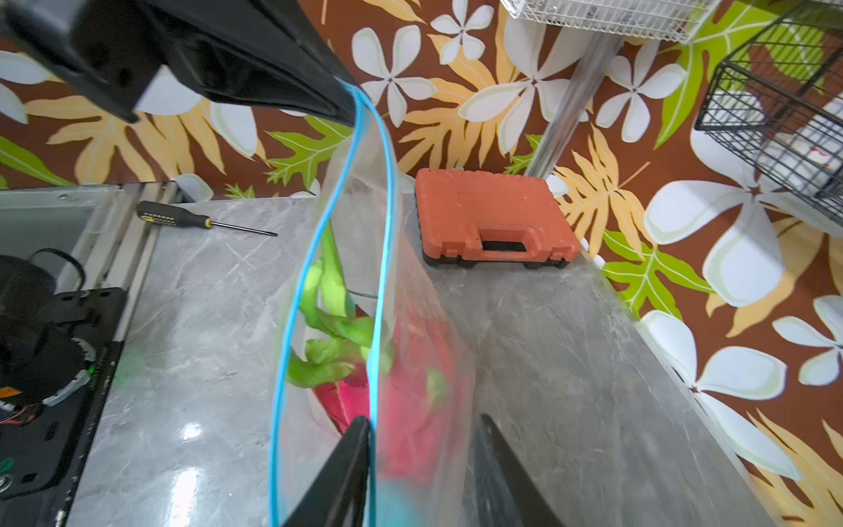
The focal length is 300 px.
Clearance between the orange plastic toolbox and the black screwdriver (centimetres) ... 22.4 centimetres
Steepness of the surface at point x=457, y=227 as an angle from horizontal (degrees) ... 3°
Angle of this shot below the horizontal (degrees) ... 50°
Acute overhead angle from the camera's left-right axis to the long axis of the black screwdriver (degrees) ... 1°
